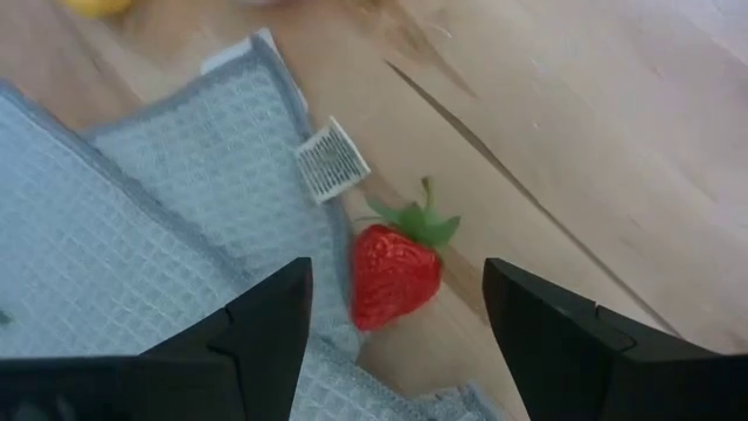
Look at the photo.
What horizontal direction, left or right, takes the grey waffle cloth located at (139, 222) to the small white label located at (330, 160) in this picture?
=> right
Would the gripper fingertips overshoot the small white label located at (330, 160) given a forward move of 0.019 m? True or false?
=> False.
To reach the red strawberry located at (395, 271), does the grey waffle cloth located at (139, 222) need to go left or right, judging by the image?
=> right
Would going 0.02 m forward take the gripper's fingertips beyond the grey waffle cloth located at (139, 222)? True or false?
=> False.
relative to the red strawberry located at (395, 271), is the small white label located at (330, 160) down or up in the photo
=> up
